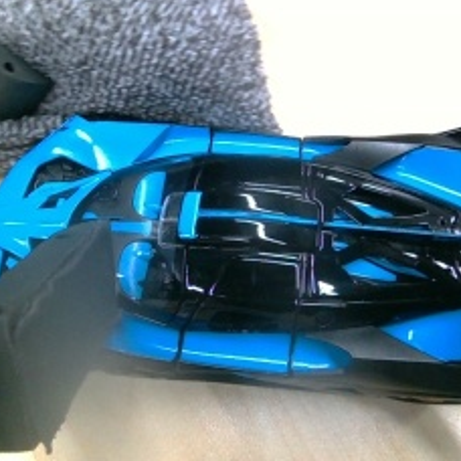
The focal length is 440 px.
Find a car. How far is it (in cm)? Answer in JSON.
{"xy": [302, 243], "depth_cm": 9.5}
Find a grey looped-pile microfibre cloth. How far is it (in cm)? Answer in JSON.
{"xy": [140, 41], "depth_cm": 11.5}
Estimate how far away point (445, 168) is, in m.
0.11
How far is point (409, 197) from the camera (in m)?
0.10
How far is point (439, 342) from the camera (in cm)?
9.1
